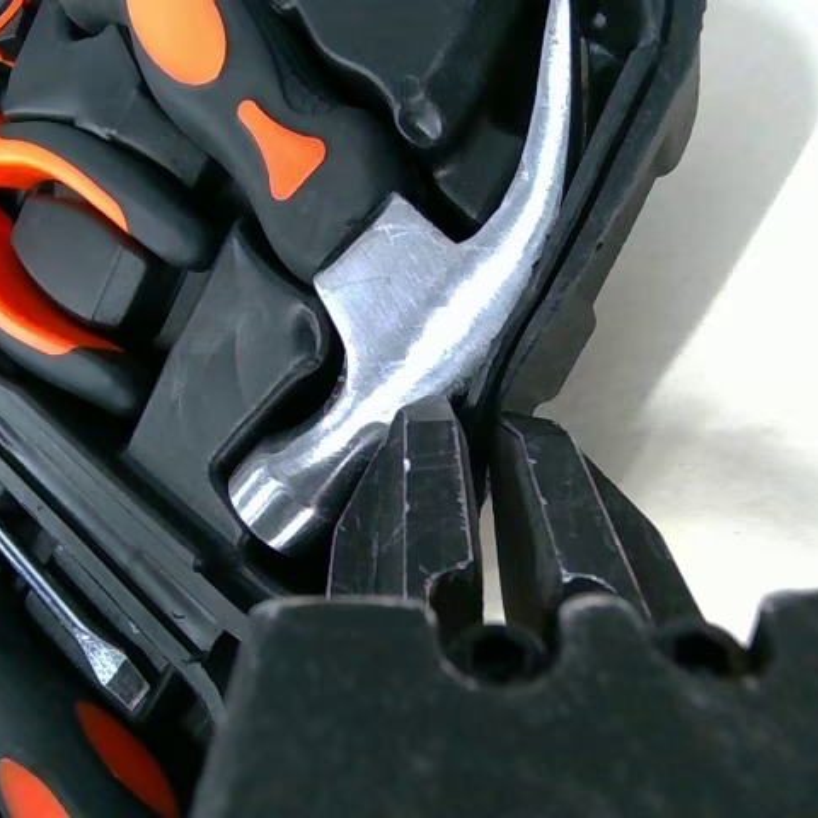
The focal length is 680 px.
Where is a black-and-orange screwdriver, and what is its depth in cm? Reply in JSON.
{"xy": [314, 161], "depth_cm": 11.9}
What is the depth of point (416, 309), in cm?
10.8
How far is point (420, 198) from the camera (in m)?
0.116
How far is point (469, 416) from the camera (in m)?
0.115
